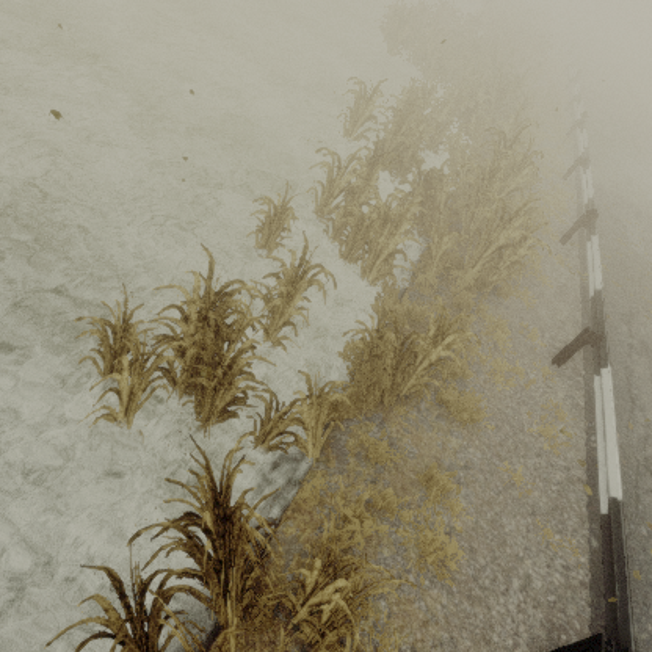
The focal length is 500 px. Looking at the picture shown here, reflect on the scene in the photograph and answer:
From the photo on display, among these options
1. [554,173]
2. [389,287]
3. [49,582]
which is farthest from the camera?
[554,173]

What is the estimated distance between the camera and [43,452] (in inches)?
204

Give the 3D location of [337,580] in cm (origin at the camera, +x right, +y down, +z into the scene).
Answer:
(9, 184, 382)

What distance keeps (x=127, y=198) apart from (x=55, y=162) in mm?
1265

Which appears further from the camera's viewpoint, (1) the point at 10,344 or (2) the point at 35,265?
(2) the point at 35,265

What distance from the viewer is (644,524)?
22.5 ft

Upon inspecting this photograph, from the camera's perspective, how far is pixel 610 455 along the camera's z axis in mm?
6406

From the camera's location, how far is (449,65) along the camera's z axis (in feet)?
61.3

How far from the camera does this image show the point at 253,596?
439 cm

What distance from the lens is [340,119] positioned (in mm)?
13913

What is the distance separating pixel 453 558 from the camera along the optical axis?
565cm

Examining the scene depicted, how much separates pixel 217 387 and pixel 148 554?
165 cm

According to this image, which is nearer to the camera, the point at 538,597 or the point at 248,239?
the point at 538,597

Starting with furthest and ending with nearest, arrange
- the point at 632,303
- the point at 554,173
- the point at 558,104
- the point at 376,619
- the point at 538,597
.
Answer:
the point at 558,104
the point at 554,173
the point at 632,303
the point at 538,597
the point at 376,619

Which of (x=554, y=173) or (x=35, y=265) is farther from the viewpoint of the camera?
(x=554, y=173)

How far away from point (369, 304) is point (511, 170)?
197 inches

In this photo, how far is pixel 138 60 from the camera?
11542 mm

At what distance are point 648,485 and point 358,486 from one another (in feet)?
15.3

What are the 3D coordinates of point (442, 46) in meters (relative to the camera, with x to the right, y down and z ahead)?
(4.64, -11.13, 18.99)

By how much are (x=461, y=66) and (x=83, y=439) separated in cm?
1883

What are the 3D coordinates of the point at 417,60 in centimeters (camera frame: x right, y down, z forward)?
(370, -1072, 1932)

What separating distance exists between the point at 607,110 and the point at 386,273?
26232 mm

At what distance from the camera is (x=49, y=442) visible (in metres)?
5.25
